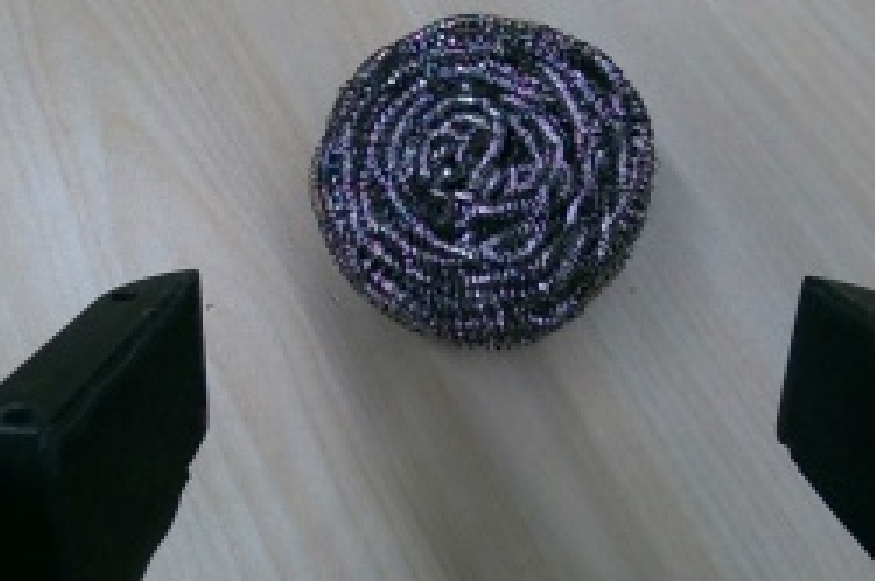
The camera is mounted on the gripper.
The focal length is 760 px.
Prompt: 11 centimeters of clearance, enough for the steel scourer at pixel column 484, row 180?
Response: Yes.

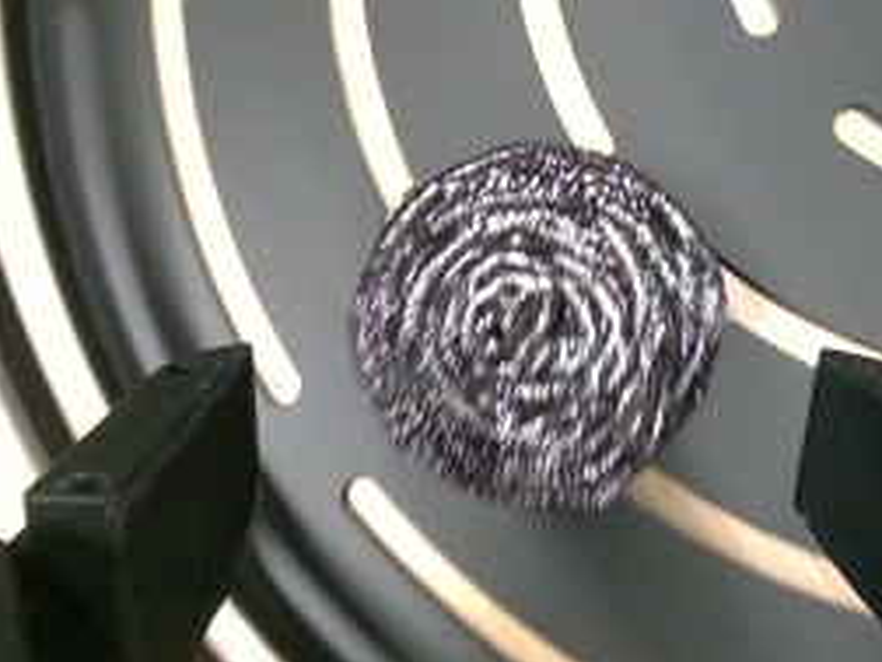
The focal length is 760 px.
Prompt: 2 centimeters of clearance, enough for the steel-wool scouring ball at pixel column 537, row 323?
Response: No.

